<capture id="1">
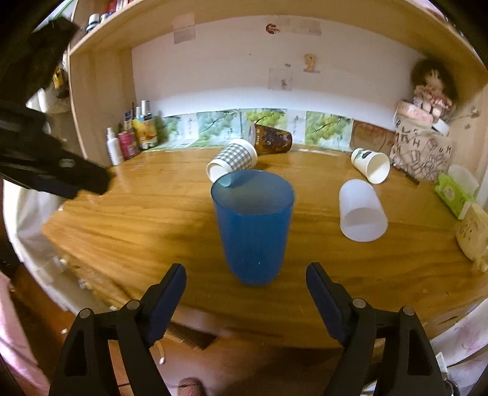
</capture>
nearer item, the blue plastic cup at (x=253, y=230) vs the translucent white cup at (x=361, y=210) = The blue plastic cup.
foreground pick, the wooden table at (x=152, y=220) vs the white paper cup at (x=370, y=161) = The wooden table.
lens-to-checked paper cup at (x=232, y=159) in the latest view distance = 0.32 m.
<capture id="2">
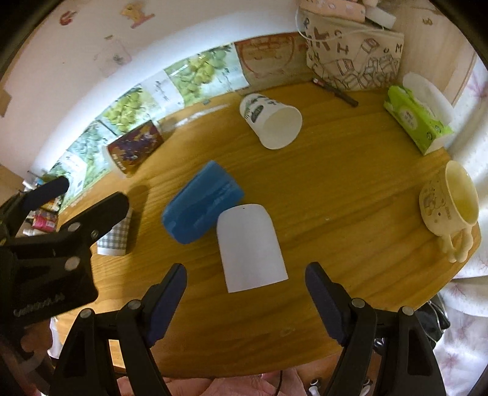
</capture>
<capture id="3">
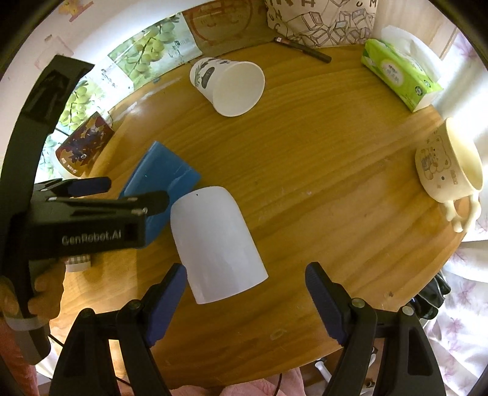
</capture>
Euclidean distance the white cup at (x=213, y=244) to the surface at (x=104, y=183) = 0.15 m.
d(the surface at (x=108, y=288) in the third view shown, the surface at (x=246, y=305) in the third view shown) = 0.20 m.
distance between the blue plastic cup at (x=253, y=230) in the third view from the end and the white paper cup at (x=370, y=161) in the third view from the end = 0.34 m.
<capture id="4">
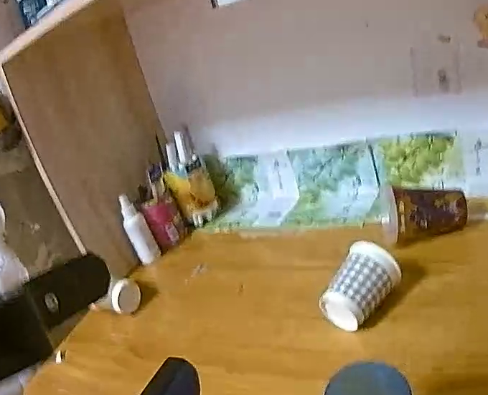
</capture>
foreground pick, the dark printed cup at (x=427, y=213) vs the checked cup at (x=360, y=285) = The checked cup.
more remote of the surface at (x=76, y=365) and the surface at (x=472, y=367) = The surface at (x=76, y=365).
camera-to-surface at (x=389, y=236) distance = 0.58 m.
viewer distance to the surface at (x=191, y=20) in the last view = 0.75 m.
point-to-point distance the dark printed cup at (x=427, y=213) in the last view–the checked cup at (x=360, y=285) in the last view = 0.16 m.
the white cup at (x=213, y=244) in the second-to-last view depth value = 0.14 m.
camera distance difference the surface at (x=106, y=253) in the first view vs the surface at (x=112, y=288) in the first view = 0.04 m.
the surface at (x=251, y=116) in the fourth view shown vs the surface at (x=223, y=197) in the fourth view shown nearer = The surface at (x=251, y=116) in the fourth view shown.
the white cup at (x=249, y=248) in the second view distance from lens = 0.18 m.
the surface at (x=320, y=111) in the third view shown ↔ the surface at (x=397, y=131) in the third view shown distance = 0.12 m.
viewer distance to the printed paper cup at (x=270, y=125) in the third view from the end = 0.23 m.
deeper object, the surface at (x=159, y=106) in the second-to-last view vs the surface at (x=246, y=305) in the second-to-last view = The surface at (x=159, y=106) in the second-to-last view.
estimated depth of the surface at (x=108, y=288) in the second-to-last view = 0.20 m.
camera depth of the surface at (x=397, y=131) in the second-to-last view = 0.18 m.
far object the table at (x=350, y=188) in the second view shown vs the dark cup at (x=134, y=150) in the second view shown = The dark cup.
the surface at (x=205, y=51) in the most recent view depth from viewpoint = 0.77 m.
